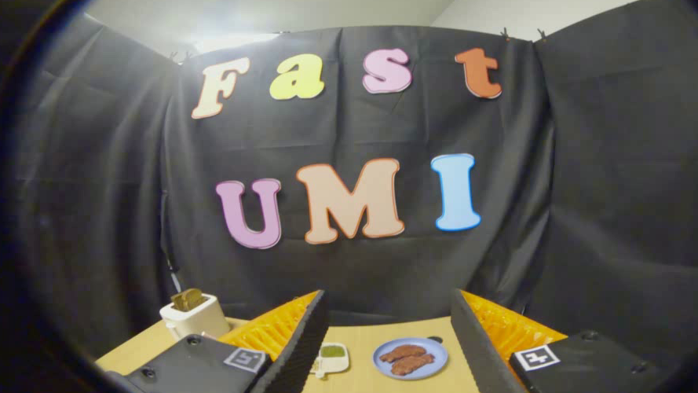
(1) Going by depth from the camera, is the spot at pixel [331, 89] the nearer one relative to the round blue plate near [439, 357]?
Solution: No
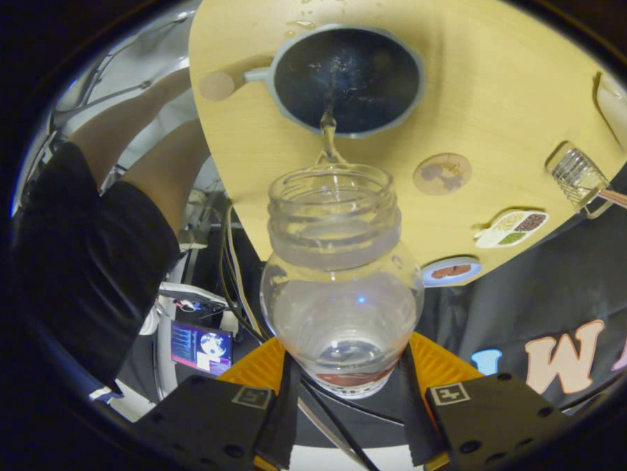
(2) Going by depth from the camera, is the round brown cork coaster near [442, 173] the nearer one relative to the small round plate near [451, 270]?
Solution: Yes
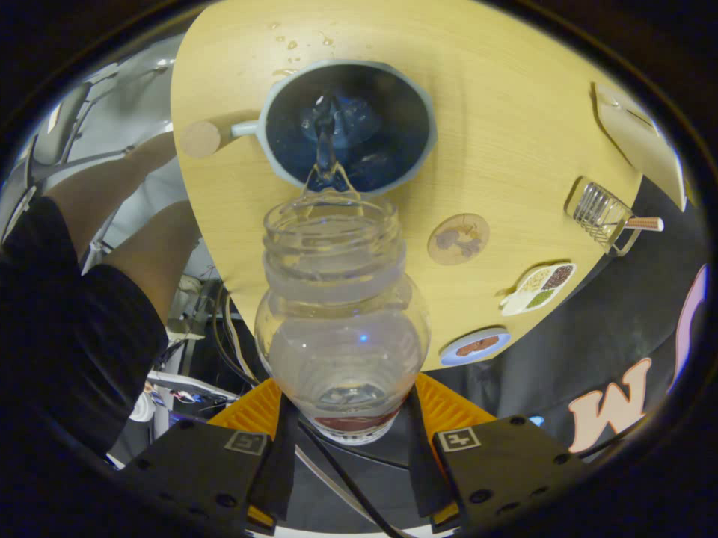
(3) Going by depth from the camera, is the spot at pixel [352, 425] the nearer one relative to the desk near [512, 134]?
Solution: Yes
